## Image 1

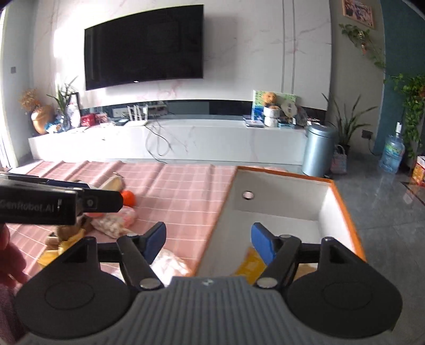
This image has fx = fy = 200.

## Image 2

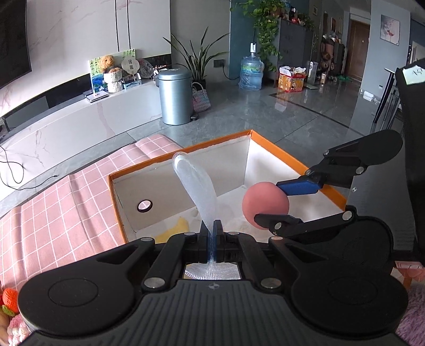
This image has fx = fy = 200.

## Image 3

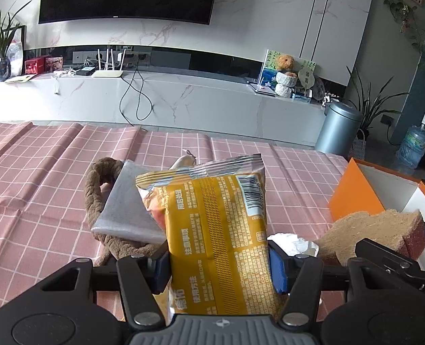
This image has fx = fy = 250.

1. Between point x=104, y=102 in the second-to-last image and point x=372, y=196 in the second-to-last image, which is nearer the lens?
point x=372, y=196 in the second-to-last image
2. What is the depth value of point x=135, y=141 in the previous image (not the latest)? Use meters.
1.28m
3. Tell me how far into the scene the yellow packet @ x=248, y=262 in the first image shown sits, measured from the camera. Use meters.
0.29m
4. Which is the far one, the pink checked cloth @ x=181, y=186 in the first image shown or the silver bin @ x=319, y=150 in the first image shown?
the silver bin
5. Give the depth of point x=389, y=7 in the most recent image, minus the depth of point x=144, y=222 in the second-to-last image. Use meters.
1.11m
